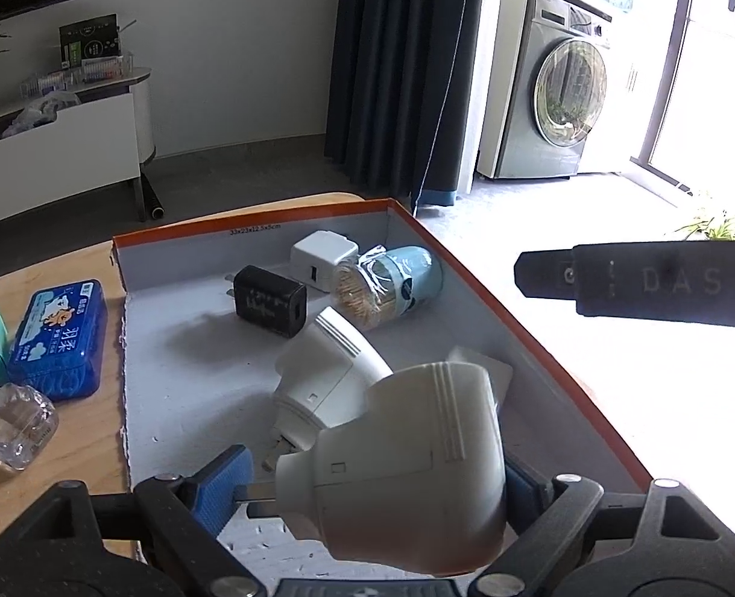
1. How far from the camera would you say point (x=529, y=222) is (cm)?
approx. 144.6 centimetres
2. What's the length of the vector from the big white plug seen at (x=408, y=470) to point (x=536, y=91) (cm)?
approx. 173.0 centimetres
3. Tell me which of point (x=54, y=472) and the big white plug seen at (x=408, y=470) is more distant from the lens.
point (x=54, y=472)
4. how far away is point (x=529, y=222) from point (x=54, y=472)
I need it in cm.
approx. 148.7 centimetres
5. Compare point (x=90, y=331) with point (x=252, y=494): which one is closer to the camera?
point (x=252, y=494)
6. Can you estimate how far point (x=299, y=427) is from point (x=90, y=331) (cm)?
approx. 15.1 centimetres
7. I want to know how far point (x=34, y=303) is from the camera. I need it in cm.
approx. 25.1 centimetres
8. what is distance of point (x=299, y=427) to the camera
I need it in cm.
approx. 19.5 centimetres
